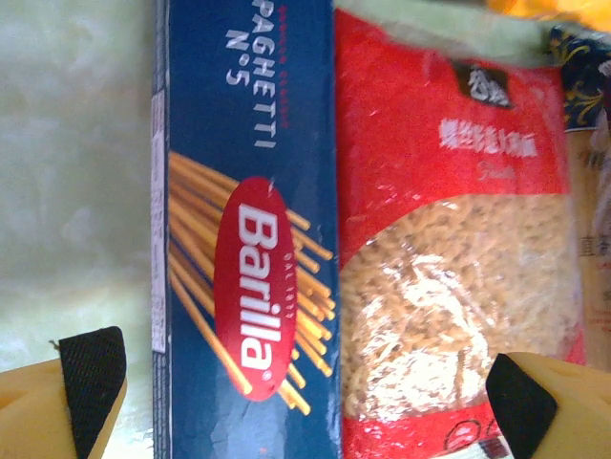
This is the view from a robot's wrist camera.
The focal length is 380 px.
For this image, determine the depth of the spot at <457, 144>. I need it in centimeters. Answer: 17.8 cm
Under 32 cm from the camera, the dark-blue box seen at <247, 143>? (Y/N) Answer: Y
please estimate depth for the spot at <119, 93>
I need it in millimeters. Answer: 160 mm
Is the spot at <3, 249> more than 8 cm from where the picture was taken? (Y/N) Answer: Y
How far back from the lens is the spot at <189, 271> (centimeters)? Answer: 13.6 cm
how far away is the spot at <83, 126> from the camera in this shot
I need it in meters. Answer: 0.154 m
